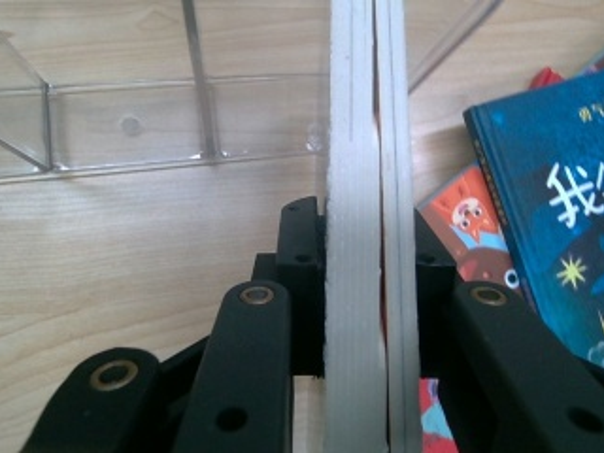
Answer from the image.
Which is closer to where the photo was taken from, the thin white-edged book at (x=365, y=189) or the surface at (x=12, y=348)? the thin white-edged book at (x=365, y=189)
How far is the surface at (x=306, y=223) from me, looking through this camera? 10.2 cm
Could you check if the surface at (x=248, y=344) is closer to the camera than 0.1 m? yes
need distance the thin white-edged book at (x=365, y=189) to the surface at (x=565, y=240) 19.0 cm
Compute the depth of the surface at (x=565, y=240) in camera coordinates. 21.6 cm
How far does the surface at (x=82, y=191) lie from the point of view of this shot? 21.1 cm
